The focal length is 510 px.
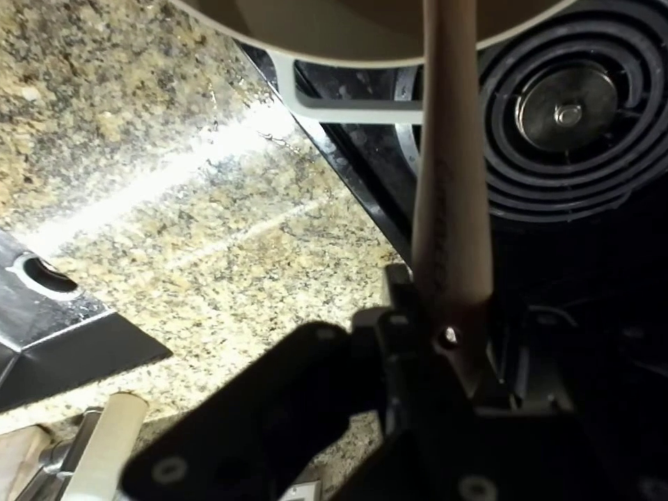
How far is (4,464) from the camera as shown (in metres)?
0.911

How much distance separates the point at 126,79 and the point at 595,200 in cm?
38.3

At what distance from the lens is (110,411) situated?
804 millimetres

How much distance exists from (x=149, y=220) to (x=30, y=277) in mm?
504

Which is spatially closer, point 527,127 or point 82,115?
point 527,127

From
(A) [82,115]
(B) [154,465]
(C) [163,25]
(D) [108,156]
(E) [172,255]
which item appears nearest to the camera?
(B) [154,465]

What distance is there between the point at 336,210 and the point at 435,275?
35.3 centimetres

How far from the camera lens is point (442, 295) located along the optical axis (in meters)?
0.147

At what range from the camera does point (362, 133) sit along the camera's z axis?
0.373 m

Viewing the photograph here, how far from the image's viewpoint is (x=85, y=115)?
17.84 inches

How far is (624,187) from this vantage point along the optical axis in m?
0.366

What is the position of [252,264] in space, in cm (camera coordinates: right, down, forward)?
(-8.9, 1.6, 56.7)

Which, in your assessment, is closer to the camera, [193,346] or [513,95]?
[513,95]

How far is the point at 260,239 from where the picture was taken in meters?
0.538

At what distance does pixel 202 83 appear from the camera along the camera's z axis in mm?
418

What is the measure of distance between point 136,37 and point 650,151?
38.4 centimetres

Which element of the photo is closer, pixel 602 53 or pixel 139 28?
pixel 602 53

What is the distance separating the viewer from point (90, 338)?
919 mm

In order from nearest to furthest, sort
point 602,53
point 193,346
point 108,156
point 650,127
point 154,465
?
point 154,465, point 602,53, point 650,127, point 108,156, point 193,346

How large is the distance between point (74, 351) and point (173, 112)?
2.146ft

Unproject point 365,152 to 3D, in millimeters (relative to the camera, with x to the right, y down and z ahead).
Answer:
(24, -74, 382)

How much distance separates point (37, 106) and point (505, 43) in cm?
38.8

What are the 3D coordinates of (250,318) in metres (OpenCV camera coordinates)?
(-0.103, 0.084, 0.637)
